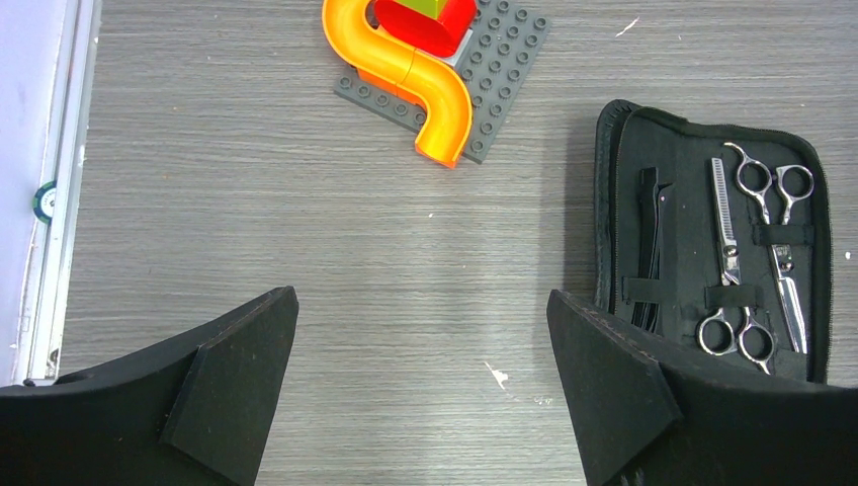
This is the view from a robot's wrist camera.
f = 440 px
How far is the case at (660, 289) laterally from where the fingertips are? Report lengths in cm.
right 15.8 centimetres
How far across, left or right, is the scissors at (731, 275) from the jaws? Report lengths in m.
right 0.222 metres
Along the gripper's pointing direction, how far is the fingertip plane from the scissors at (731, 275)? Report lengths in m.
0.101 metres
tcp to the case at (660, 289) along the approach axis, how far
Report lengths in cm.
8.2 centimetres
